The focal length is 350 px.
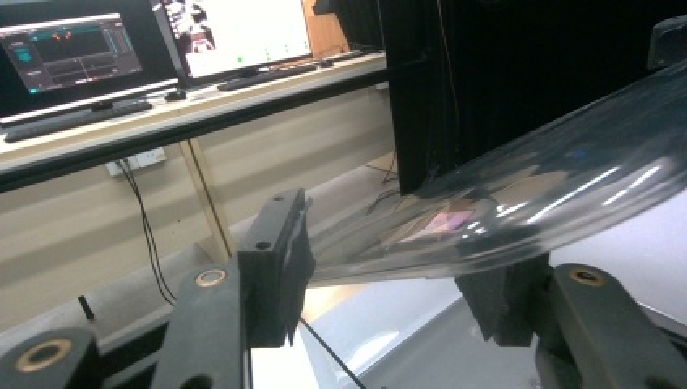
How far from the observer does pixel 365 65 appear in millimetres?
1458

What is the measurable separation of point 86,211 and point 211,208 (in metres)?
0.393

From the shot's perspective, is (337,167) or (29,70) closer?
(29,70)

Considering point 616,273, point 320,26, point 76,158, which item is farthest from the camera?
point 320,26

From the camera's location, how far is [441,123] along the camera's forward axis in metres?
1.391

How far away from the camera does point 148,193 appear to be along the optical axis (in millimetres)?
1179

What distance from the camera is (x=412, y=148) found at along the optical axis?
4.715ft

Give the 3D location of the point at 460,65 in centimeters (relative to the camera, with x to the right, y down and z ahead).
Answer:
(43.2, -47.8, 129.6)

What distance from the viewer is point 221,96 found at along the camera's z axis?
50.83 inches

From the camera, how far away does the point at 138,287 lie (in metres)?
1.551

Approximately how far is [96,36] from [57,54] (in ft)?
0.461

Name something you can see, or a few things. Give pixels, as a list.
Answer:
- lid (551, 187)

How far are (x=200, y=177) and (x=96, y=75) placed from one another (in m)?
0.549

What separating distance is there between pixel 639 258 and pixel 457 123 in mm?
1163

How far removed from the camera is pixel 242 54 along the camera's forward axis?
1.546 m

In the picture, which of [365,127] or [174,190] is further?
[365,127]

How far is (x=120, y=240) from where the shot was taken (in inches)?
45.80

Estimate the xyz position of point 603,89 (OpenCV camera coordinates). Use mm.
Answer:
(796, -322, 1070)
